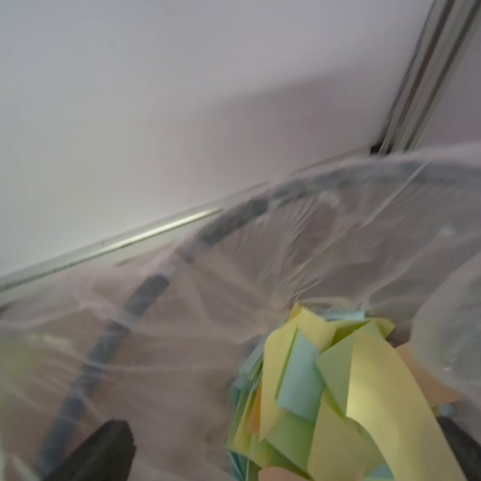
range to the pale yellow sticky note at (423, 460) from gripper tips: 4.2 centimetres
